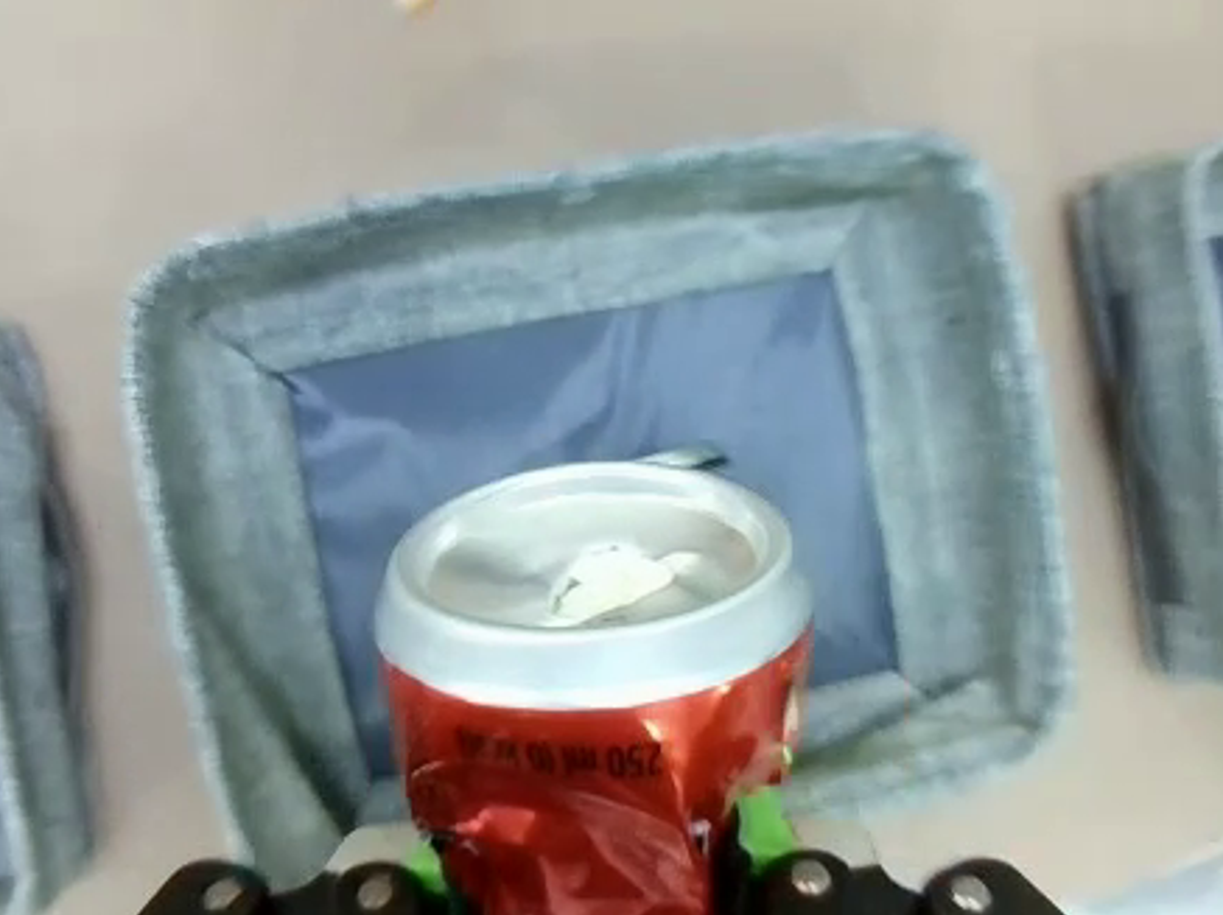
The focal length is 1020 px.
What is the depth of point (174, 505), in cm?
30.1
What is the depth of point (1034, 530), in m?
0.323
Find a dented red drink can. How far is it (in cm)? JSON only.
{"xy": [591, 625], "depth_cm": 10.4}
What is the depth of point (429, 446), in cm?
36.7
